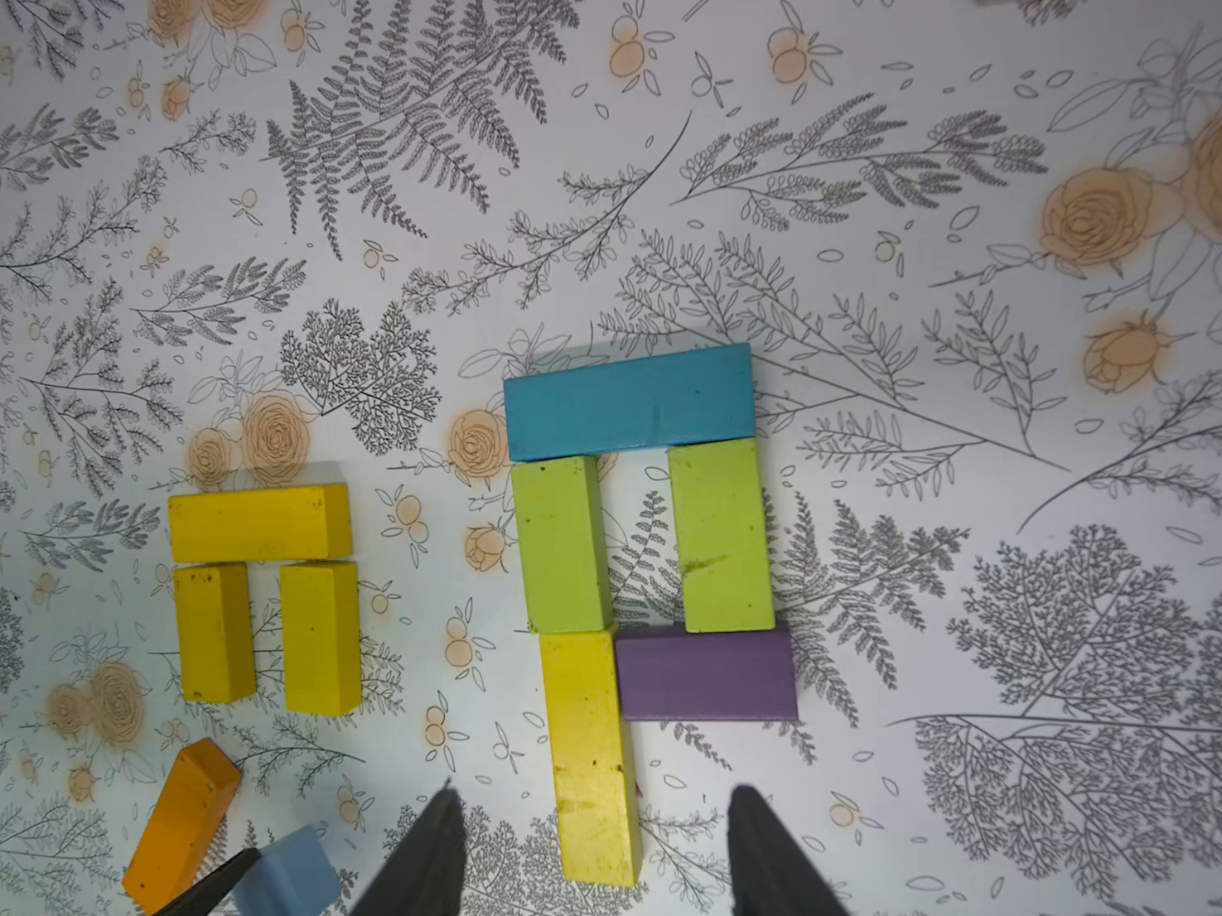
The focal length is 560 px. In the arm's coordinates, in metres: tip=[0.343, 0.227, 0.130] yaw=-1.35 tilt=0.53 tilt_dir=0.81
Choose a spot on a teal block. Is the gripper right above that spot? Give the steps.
Teal block: at (627, 402)
Going straight down, the gripper lands at: (681, 650)
Offset right in the image ≈ -0.020 m
Offset up in the image ≈ 0.079 m
Image right, in the arm's axes = (cos(yaw), sin(yaw)) = (cos(-1.35), sin(-1.35)) = (0.219, -0.976)
Image up, in the arm's axes = (-sin(yaw), cos(yaw)) = (0.976, 0.219)
Move = offset right · image right + offset up · image up = -0.020 · (0.219, -0.976) + 0.079 · (0.976, 0.219) = (0.073, 0.037) m
New position = tip + move = (0.343, 0.227) + (0.073, 0.037) = (0.416, 0.264) m
Distance to move = √(0.073² + 0.037²) = 0.082 m
Lined up (within 0.02 m)? 0.082 ≥ 0.02, so no
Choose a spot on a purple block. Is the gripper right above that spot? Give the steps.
Purple block: at (705, 672)
Going straight down, the gripper lands at: (681, 650)
Offset right in the image ≈ 0.008 m
Offset up in the image ≈ -0.007 m
Image right, in the arm's axes = (cos(yaw), sin(yaw)) = (cos(-1.35), sin(-1.35)) = (0.219, -0.976)
Image up, in the arm's axes = (-sin(yaw), cos(yaw)) = (0.976, 0.219)
Move = offset right · image right + offset up · image up = 0.008 · (0.219, -0.976) + (-0.007) · (0.976, 0.219) = (-0.005, -0.009) m
New position = tip + move = (0.343, 0.227) + (-0.005, -0.009) = (0.338, 0.218) m
Distance to move = √((-0.005)² + (-0.009)²) = 0.010 m
Lined up (within 0.02 m)? 0.010 < 0.02, so yes
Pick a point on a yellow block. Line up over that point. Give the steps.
Yellow block: at (594, 757)
Going straight down, the gripper lands at: (681, 650)
Offset right in the image ≈ -0.032 m
Offset up in the image ≈ -0.040 m
Image right, in the arm's axes = (cos(yaw), sin(yaw)) = (cos(-1.35), sin(-1.35)) = (0.219, -0.976)
Image up, in the arm's axes = (-sin(yaw), cos(yaw)) = (0.976, 0.219)
Move = offset right · image right + offset up · image up = -0.032 · (0.219, -0.976) + (-0.040) · (0.976, 0.219) = (-0.046, 0.022) m
New position = tip + move = (0.343, 0.227) + (-0.046, 0.022) = (0.297, 0.249) m
Distance to move = √((-0.046)² + 0.022²) = 0.051 m
Lined up before moving (within 0.02 m)? 0.051 ≥ 0.02, so no
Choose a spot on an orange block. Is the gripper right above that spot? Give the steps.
Orange block: at (183, 822)
Going straight down, the gripper lands at: (681, 650)
Offset right in the image ≈ -0.239 m
Offset up in the image ≈ -0.102 m
Image right, in the arm's axes = (cos(yaw), sin(yaw)) = (cos(-1.35), sin(-1.35)) = (0.219, -0.976)
Image up, in the arm's axes = (-sin(yaw), cos(yaw)) = (0.976, 0.219)
Move = offset right · image right + offset up · image up = -0.239 · (0.219, -0.976) + (-0.102) · (0.976, 0.219) = (-0.152, 0.211) m
New position = tip + move = (0.343, 0.227) + (-0.152, 0.211) = (0.191, 0.438) m
Distance to move = √((-0.152)² + 0.211²) = 0.260 m
Lined up (within 0.02 m)? 0.260 ≥ 0.02, so no
